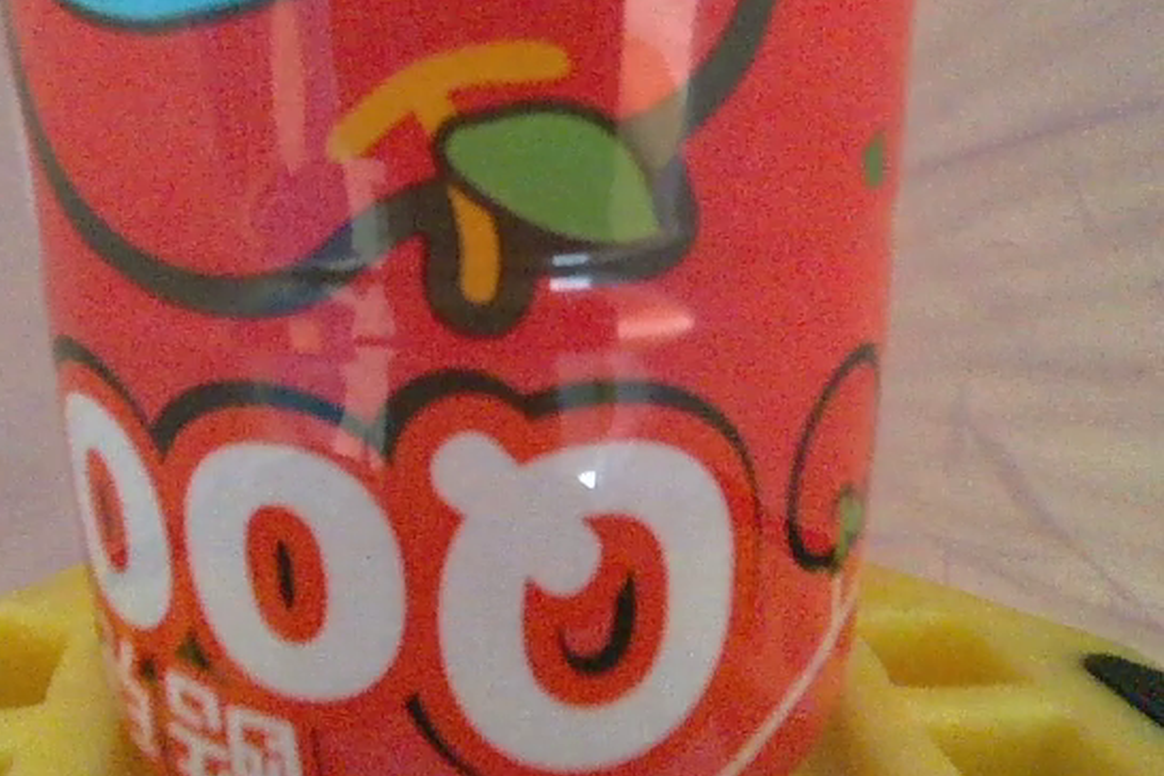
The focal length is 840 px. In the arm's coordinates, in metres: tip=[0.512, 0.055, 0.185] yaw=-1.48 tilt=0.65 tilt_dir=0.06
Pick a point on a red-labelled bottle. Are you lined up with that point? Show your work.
Red-labelled bottle: at (440, 182)
Where the gripper would land, going straight down: (497, 577)
Offset right in the image ≈ -0.003 m
Offset up in the image ≈ 0.030 m
Image right, in the arm's axes = (cos(yaw), sin(yaw)) = (cos(-1.48), sin(-1.48)) = (0.091, -0.996)
Image up, in the arm's axes = (-sin(yaw), cos(yaw)) = (0.996, 0.091)
Move = offset right × image right + offset up × image up = -0.003 × (0.091, -0.996) + 0.030 × (0.996, 0.091) = (0.030, 0.006) m
Goal = tip + move = (0.512, 0.055) + (0.030, 0.006) = (0.542, 0.061) m
Length of the move = √(0.030² + 0.006²) = 0.031 m
Lined up (within 0.02 m)? 0.031 ≥ 0.02, so no
